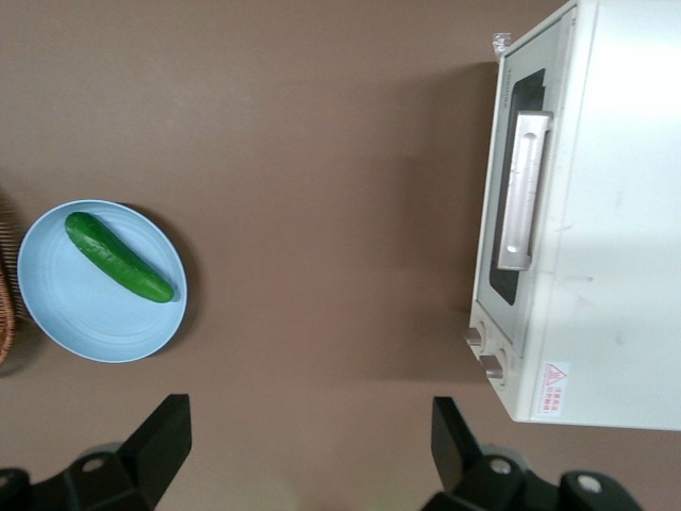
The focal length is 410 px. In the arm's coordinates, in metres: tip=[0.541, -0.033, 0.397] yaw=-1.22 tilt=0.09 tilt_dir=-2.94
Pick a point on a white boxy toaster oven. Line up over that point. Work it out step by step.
White boxy toaster oven: at (572, 334)
Spot straight below the gripper: (342, 232)
Gap right in the image ≈ 0.202 m
Gap up in the image ≈ -0.060 m
Image right, in the arm's axes = (cos(yaw), sin(yaw)) = (cos(-1.22), sin(-1.22)) = (0.344, -0.939)
Image up, in the arm's axes = (-sin(yaw), cos(yaw)) = (0.939, 0.344)
Move = gap right × image right + gap up × image up = 0.202 × (0.344, -0.939) + (-0.060) × (0.939, 0.344) = (0.013, -0.210) m
Goal = tip + move = (0.541, -0.033) + (0.013, -0.210) = (0.554, -0.243) m
Length of the move = √(0.013² + (-0.210)²) = 0.210 m
Lined up before the move (within 0.02 m)? 0.210 ≥ 0.02, so no
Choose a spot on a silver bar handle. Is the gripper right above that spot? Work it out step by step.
Silver bar handle: at (533, 125)
Spot straight below the gripper: (342, 232)
Gap right in the image ≈ 0.160 m
Gap up in the image ≈ 0.115 m
Image right, in the arm's axes = (cos(yaw), sin(yaw)) = (cos(-1.22), sin(-1.22)) = (0.344, -0.939)
Image up, in the arm's axes = (-sin(yaw), cos(yaw)) = (0.939, 0.344)
Move = gap right × image right + gap up × image up = 0.160 × (0.344, -0.939) + 0.115 × (0.939, 0.344) = (0.163, -0.111) m
Goal = tip + move = (0.541, -0.033) + (0.163, -0.111) = (0.704, -0.144) m
Length of the move = √(0.163² + (-0.111)²) = 0.197 m
Lined up (within 0.02 m)? 0.197 ≥ 0.02, so no
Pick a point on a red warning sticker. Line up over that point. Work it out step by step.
Red warning sticker: at (557, 372)
Spot straight below the gripper: (342, 232)
Gap right in the image ≈ 0.192 m
Gap up in the image ≈ -0.096 m
Image right, in the arm's axes = (cos(yaw), sin(yaw)) = (cos(-1.22), sin(-1.22)) = (0.344, -0.939)
Image up, in the arm's axes = (-sin(yaw), cos(yaw)) = (0.939, 0.344)
Move = gap right × image right + gap up × image up = 0.192 × (0.344, -0.939) + (-0.096) × (0.939, 0.344) = (-0.024, -0.213) m
Goal = tip + move = (0.541, -0.033) + (-0.024, -0.213) = (0.517, -0.246) m
Length of the move = √((-0.024)² + (-0.213)²) = 0.214 m
Lined up before the move (within 0.02 m)? 0.214 ≥ 0.02, so no
